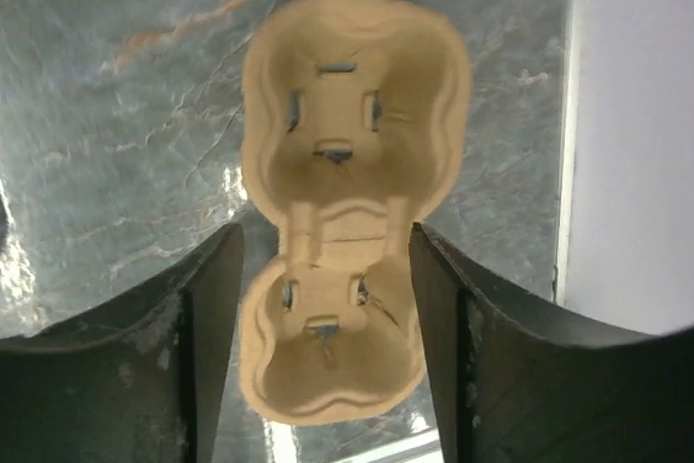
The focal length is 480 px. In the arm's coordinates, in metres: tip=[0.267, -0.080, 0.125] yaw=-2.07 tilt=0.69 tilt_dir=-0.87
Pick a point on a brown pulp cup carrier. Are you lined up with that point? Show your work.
Brown pulp cup carrier: at (356, 80)
Spot straight below the gripper: (282, 179)
Gap right in the picture ~ 0.045 m
Gap up in the picture ~ 0.042 m
Picture right, in the arm's axes = (cos(yaw), sin(yaw)) = (cos(-2.07), sin(-2.07)) = (-0.479, -0.878)
Picture up, in the arm's axes = (-sin(yaw), cos(yaw)) = (0.878, -0.479)
Move = gap right * picture right + gap up * picture up = 0.045 * (-0.479, -0.878) + 0.042 * (0.878, -0.479) = (0.015, -0.060) m
New position = tip + move = (0.267, -0.080) + (0.015, -0.060) = (0.282, -0.140) m
Distance to move = sqrt(0.015**2 + (-0.060)**2) = 0.062 m
Lined up (within 0.02 m)? 0.062 >= 0.02, so no
